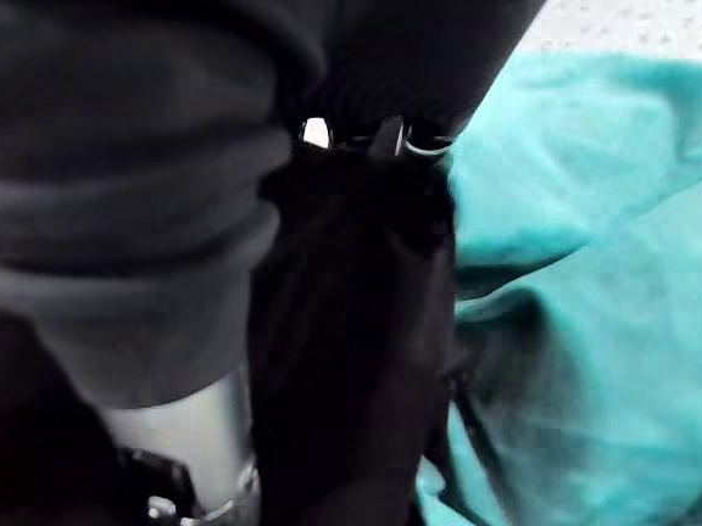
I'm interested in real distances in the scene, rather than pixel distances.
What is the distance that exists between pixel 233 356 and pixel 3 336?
3.8 cm

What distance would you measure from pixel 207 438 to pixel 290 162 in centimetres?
7.4

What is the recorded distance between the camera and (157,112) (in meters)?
0.039

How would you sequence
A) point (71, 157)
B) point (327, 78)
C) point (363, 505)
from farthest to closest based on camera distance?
point (363, 505)
point (327, 78)
point (71, 157)

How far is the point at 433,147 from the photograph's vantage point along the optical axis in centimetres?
11.4

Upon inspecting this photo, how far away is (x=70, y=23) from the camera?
3.1cm

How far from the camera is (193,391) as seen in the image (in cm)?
6.9

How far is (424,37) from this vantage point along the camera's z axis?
2.40 inches

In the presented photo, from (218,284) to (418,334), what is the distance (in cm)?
7.5

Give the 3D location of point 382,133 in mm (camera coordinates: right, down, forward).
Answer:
(9, -40, 114)

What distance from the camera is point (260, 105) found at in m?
0.048

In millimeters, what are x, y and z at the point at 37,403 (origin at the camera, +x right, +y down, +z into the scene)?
(-55, 25, 61)

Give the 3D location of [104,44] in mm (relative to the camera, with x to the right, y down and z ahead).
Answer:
(-23, -20, 33)

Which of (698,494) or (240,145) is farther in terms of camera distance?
(698,494)

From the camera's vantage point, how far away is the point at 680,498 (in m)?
0.100

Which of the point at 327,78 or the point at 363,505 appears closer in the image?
the point at 327,78

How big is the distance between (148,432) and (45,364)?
2.2 centimetres

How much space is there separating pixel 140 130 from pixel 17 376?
52mm

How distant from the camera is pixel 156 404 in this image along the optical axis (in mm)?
63

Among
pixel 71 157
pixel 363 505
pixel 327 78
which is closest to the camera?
pixel 71 157

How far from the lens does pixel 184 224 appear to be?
0.051m

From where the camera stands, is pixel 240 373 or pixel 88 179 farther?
pixel 240 373

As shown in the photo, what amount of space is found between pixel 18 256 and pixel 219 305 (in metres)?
0.028
